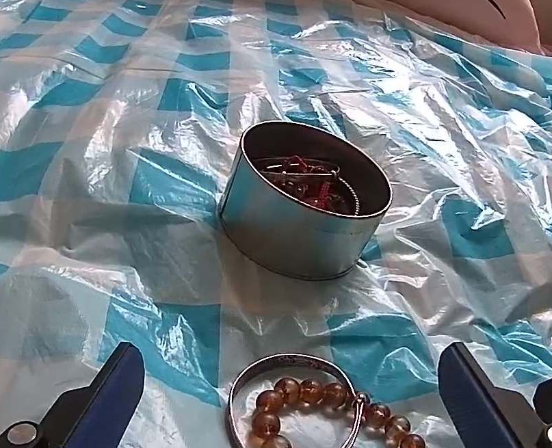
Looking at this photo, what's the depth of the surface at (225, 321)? 19.9 cm
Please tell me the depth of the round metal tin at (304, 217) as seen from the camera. 21.7 cm
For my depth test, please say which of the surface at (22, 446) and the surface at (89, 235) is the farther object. The surface at (89, 235)
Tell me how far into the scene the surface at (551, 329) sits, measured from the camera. 25.1 cm
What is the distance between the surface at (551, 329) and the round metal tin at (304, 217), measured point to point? 20.4 cm
